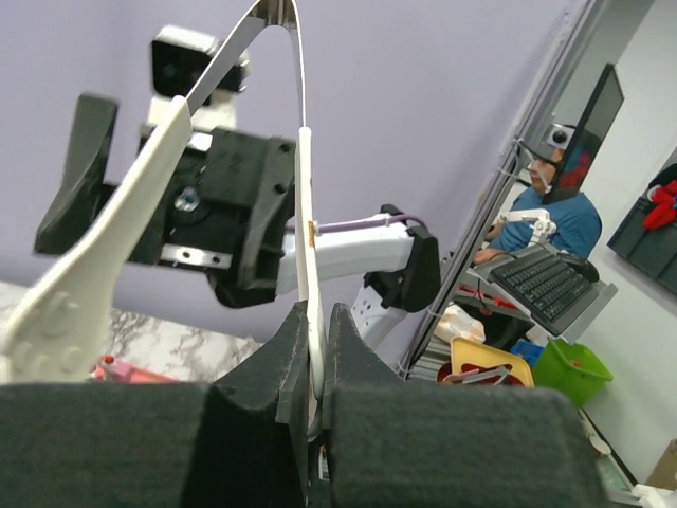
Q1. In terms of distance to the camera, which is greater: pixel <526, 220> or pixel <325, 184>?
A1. It's pixel <526, 220>.

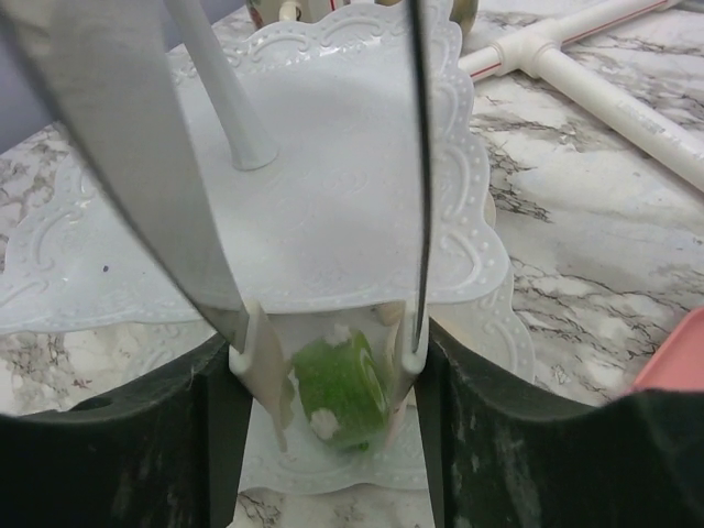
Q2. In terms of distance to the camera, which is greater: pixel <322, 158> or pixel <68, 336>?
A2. It's pixel <68, 336>.

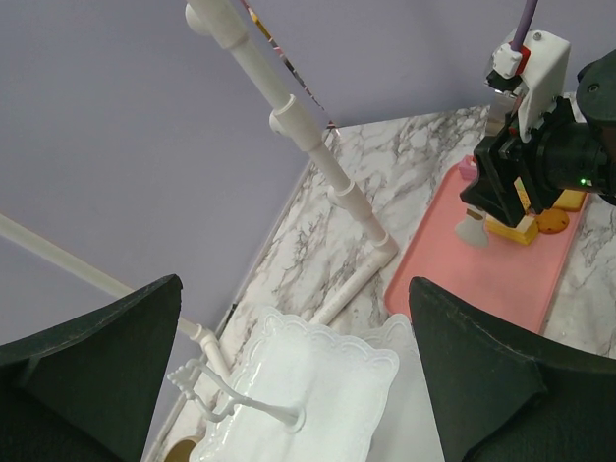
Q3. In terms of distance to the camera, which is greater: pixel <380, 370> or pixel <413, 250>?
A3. It's pixel <413, 250>.

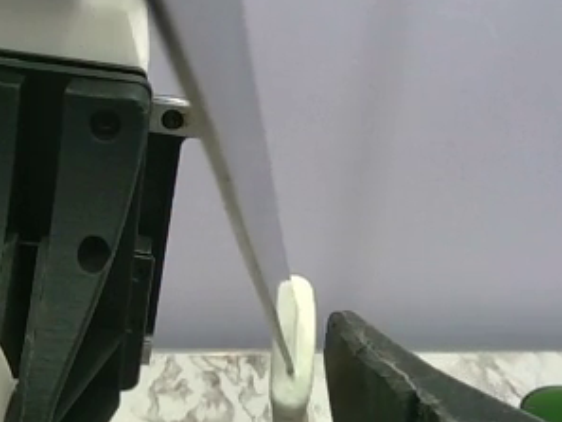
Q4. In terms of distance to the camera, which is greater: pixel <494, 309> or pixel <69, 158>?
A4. It's pixel <494, 309>.

